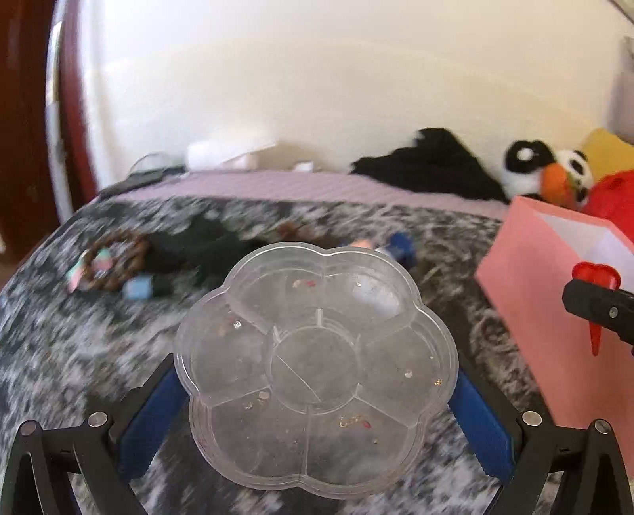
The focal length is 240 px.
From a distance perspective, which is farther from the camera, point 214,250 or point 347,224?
point 347,224

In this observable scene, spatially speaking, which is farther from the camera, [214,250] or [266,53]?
[266,53]

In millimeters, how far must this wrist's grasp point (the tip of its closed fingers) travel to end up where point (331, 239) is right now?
256

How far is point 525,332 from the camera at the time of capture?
0.23 meters

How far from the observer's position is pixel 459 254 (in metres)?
0.37

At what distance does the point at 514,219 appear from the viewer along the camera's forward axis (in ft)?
0.84

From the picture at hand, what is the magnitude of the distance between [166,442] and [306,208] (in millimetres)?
376

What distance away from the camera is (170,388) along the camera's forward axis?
3.17 inches

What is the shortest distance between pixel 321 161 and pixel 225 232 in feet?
1.32

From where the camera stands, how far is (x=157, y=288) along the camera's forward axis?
0.27 meters

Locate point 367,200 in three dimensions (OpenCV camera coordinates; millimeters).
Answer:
(99, -114, 483)

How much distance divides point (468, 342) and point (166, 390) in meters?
0.28

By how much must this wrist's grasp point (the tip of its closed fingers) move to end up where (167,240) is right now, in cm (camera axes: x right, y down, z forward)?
(-17.0, -6.2, 16.3)

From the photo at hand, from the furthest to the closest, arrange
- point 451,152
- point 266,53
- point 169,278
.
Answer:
point 451,152 → point 266,53 → point 169,278

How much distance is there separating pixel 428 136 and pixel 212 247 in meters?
0.57

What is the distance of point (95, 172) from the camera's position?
2.177 feet

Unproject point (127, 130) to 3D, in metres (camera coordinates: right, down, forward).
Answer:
(-0.528, -0.381, 0.593)

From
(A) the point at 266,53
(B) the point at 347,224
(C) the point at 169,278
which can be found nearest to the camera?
(C) the point at 169,278

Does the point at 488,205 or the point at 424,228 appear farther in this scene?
the point at 488,205

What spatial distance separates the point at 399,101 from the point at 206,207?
1.602ft

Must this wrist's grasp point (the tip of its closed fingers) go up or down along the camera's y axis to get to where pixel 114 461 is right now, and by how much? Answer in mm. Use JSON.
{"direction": "down", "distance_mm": 17}

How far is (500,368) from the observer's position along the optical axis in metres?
0.22

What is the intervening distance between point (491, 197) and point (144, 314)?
0.72m

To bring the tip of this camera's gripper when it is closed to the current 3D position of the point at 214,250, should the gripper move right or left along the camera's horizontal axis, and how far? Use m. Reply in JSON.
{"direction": "left", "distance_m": 0.095}

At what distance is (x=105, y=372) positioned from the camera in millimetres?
194

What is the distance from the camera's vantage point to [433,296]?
0.30 meters

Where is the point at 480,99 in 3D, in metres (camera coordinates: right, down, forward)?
(0.422, -0.411, 0.506)
